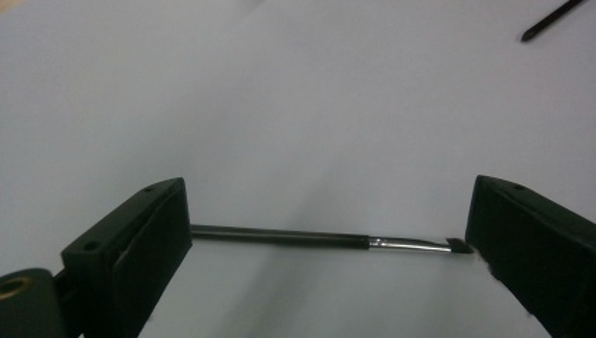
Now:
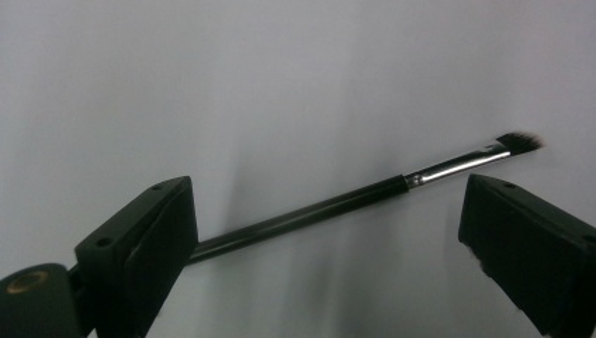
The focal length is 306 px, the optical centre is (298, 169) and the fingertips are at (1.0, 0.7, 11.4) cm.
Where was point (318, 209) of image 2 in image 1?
[293, 235]
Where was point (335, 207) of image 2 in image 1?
[305, 239]
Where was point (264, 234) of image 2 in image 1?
[242, 237]
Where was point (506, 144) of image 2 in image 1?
[452, 244]
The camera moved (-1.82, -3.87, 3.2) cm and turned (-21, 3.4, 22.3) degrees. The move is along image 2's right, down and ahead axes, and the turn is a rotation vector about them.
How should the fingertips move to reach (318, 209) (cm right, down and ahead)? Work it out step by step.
Match in image 1: (293, 235)
Lens distortion: small
Corrected for the turn = (293, 235) rotated by (21, -3.4, -22.3) degrees = (279, 125)
Shift in y = 125 − 209 = -84 px
Pixels from centre = 125 − 169 = -44 px
Depth = (focal length × move down − pixels from centre × move ahead) ÷ shift = (306 × (-3.87) − (-44) × 3.2) ÷ (-84) = (-1184.22 − (-140.8)) ÷ (-84) = -1043.42 ÷ (-84) = 12.4 cm
Right of the camera = (x − centre x) × depth ÷ focal length = (318 − 298) × 12.4 ÷ 306 = 0.8 cm
Down from the camera = (y − centre y) × depth ÷ focal length = (209 − 169) × 12.4 ÷ 306 = 1.6 cm
Offset = (right, down, depth) − fingertips = (0.8, 1.6, 12.4) − (1.0, 0.7, 11.4) = (-0.2, 0.9, 1.0) cm
If I closed now, would that point be between the fingertips? maybe
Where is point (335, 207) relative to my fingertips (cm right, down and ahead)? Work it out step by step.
Match in image 1: (305, 239)
Lens distortion: small
Corrected for the turn = (305, 239) rotated by (21, -3.4, -22.3) degrees = (291, 124)
Shift in y = 124 − 207 = -83 px
Pixels from centre = 124 − 169 = -45 px
Depth = (focal length × move down − pixels from centre × move ahead) ÷ shift = (306 × (-3.87) − (-45) × 3.2) ÷ (-83) = (-1184.22 − (-144)) ÷ (-83) = -1040.22 ÷ (-83) = 12.5 cm
Right of the camera = (x − centre x) × depth ÷ focal length = (335 − 298) × 12.5 ÷ 306 = 1.5 cm
Down from the camera = (y − centre y) × depth ÷ focal length = (207 − 169) × 12.5 ÷ 306 = 1.6 cm
Offset = (right, down, depth) − fingertips = (1.5, 1.6, 12.5) − (1.0, 0.7, 11.4) = (0.5, 0.9, 1.1) cm
If I closed now, would that point be between the fingertips? maybe
